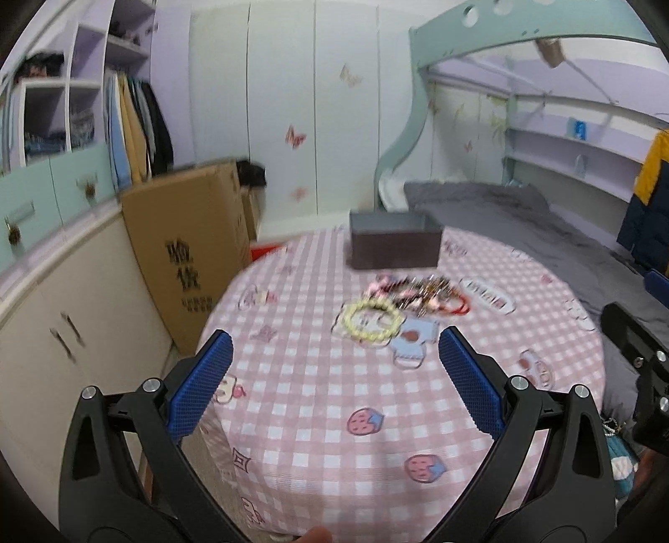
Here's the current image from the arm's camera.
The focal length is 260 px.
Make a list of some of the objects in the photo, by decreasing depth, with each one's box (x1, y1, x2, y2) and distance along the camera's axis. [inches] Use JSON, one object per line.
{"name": "large cardboard box", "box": [241, 187, 264, 241], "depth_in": 49.9}
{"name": "hanging clothes", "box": [140, 82, 174, 175], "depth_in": 42.9}
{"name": "large cardboard box", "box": [121, 162, 250, 355], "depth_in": 32.2}
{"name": "dark brown open box", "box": [350, 211, 443, 270], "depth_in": 14.7}
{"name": "yellow beaded bracelet", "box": [342, 298, 404, 343], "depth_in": 12.6}
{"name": "red bracelet", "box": [439, 294, 470, 316], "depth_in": 12.0}

